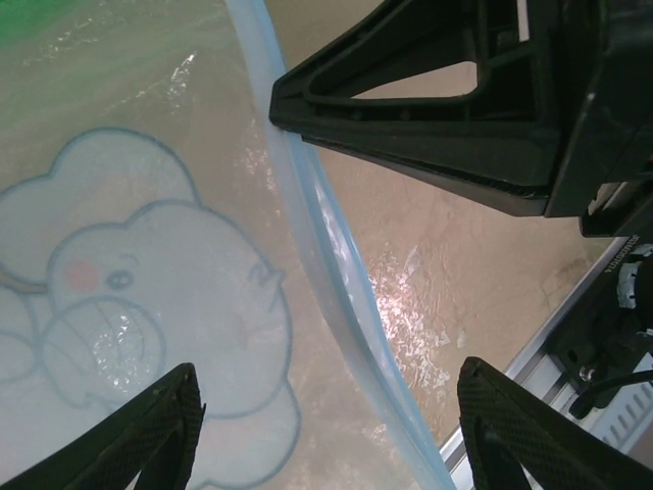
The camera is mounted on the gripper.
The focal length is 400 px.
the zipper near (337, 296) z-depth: 24.5 cm.
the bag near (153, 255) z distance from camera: 22.0 cm.
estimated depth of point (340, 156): 25.0 cm.
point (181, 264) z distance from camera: 22.4 cm.
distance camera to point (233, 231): 23.2 cm.
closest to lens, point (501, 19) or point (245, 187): Point (501, 19).
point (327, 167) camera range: 24.8 cm.
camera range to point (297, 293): 24.1 cm.
